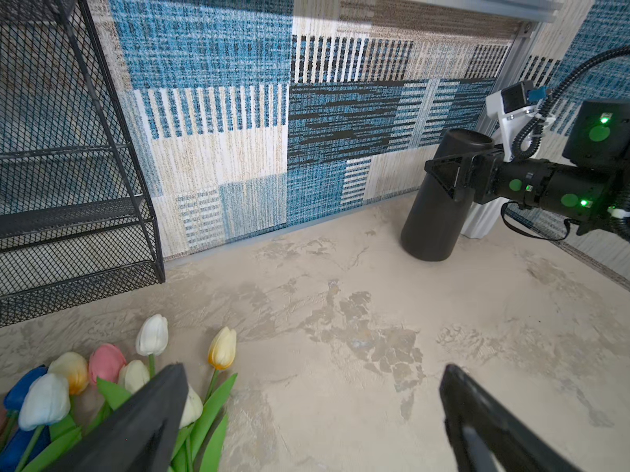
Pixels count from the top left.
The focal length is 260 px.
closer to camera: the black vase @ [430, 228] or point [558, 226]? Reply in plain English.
The black vase @ [430, 228] is nearer.
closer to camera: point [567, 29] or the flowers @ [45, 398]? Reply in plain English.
The flowers @ [45, 398] is nearer.
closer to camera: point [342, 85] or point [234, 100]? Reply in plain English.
Point [234, 100] is nearer.
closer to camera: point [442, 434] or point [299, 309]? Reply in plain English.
Point [442, 434] is nearer.
